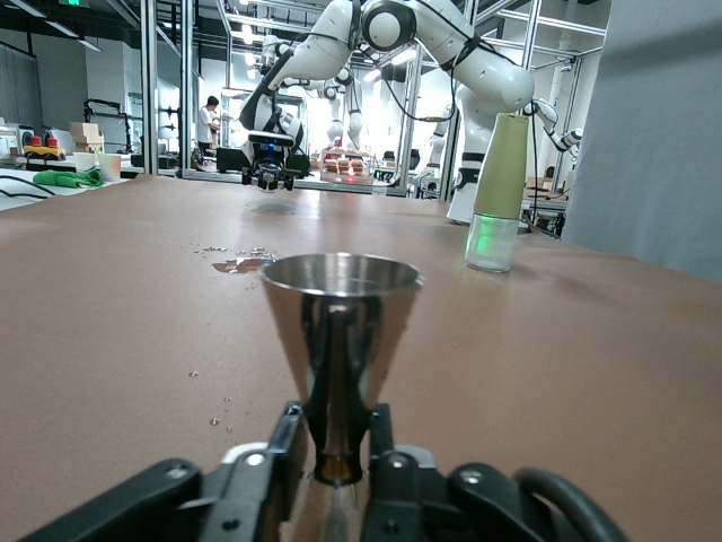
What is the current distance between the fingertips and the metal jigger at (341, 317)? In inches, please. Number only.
3.1
